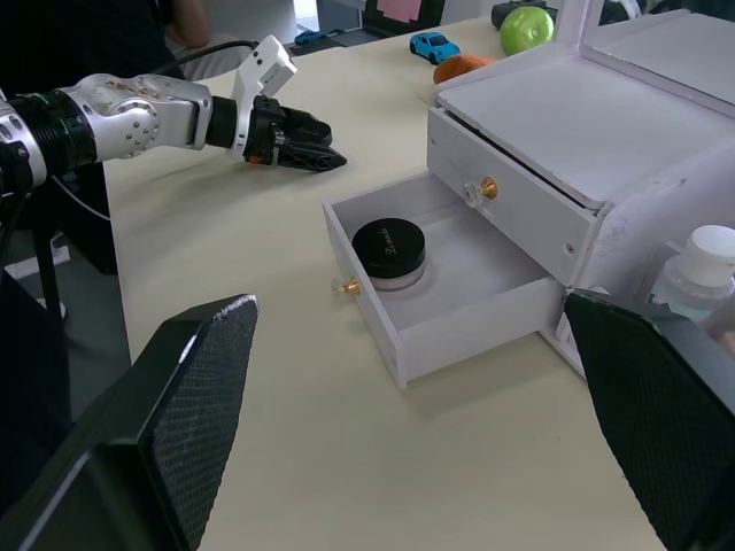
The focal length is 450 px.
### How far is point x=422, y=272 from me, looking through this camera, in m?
0.345 meters

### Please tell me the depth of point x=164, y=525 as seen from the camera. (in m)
0.062 meters

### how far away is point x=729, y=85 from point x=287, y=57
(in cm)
34.3 centimeters

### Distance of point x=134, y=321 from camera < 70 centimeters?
Yes

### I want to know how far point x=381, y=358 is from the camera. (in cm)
30.0 centimeters

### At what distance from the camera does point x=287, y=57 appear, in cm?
42.2 centimeters

